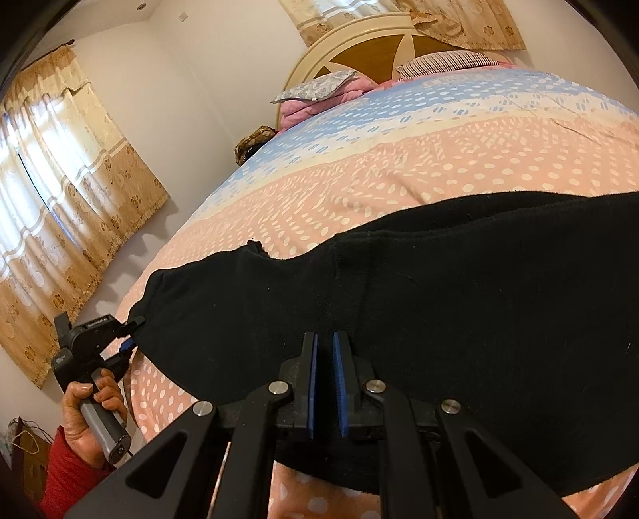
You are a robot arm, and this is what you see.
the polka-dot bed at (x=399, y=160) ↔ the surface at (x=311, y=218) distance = 129 millimetres
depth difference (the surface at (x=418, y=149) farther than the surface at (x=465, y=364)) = 168 millimetres
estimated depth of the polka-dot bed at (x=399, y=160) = 262 millimetres
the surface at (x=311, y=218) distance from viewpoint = 268 millimetres
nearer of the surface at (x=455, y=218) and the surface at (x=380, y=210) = the surface at (x=455, y=218)
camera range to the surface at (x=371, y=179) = 256 millimetres
